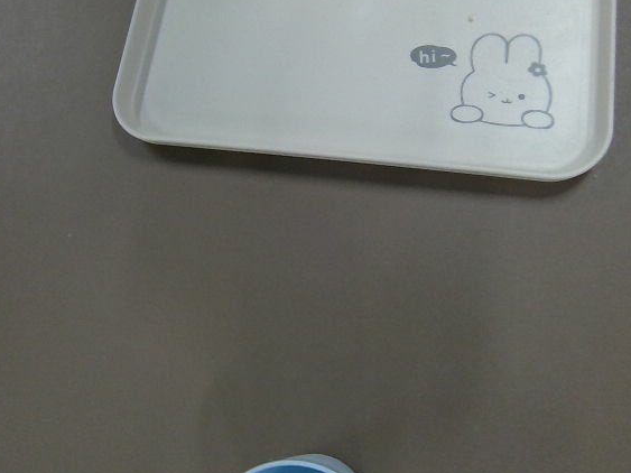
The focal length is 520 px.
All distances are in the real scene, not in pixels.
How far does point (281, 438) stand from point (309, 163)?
165mm

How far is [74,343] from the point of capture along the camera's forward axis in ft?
1.04

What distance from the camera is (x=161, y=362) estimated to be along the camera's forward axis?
0.31 metres

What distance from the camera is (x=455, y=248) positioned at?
30.2 centimetres

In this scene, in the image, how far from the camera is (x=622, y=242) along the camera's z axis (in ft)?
0.96

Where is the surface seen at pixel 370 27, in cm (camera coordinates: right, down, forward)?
(3.6, -13.8, 34.4)

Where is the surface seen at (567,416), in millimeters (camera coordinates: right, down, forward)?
(133, 95, 273)

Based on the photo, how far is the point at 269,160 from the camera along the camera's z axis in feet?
1.08

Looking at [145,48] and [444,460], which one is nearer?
[444,460]

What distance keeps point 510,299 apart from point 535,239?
0.04m

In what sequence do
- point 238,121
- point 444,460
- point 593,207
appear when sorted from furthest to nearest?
point 238,121
point 593,207
point 444,460

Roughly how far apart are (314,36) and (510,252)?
0.19 meters

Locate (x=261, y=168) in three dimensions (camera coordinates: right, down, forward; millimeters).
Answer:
(-34, -43, 330)

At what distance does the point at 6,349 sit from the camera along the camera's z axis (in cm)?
32.2

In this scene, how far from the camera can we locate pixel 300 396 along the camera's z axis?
293 millimetres

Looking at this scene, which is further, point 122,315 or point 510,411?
point 122,315

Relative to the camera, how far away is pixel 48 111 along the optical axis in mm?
361

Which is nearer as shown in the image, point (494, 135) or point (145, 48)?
point (494, 135)

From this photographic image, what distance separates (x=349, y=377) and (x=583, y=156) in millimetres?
185

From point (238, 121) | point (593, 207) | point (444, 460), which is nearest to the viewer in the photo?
point (444, 460)

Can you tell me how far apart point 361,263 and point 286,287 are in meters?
0.05

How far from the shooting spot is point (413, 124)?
322 mm

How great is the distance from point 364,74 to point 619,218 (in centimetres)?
17.4
